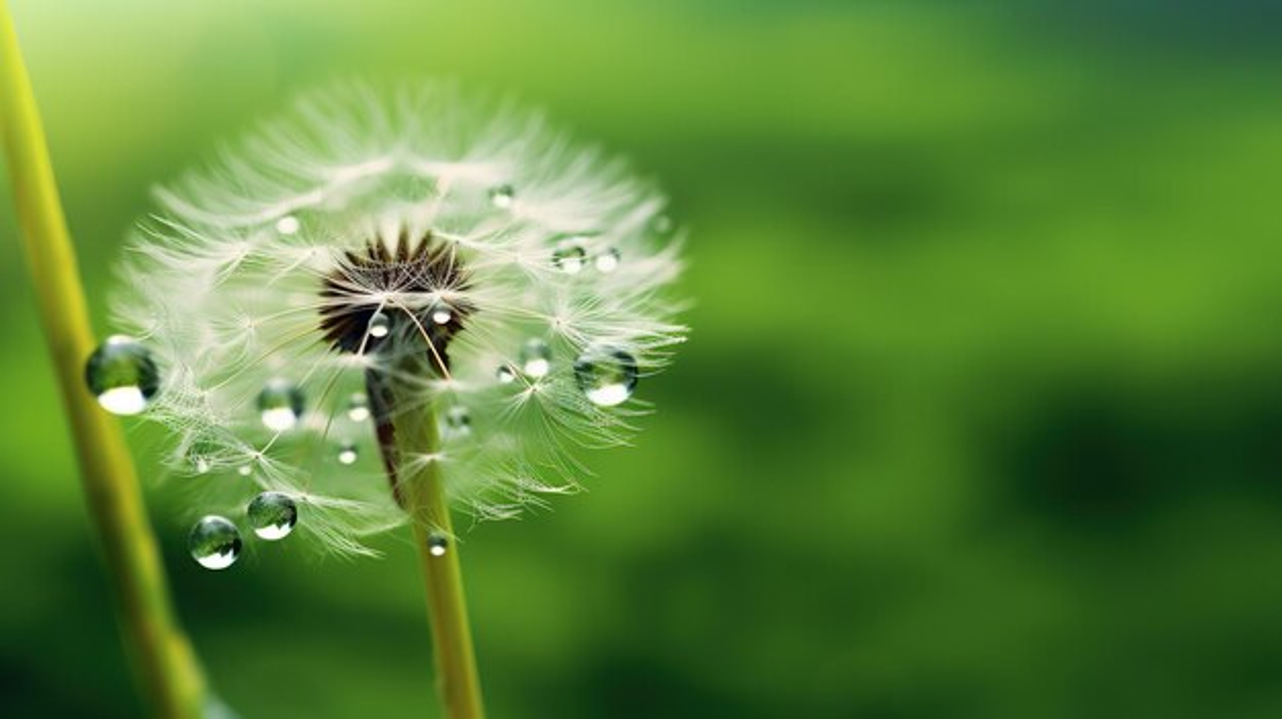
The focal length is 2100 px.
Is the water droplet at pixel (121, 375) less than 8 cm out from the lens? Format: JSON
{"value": false}
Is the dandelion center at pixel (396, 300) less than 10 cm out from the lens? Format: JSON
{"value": false}
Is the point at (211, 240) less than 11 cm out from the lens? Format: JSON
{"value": false}
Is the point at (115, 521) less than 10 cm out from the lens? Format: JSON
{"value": false}
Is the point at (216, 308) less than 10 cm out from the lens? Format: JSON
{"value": false}
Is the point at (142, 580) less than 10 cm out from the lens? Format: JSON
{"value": false}
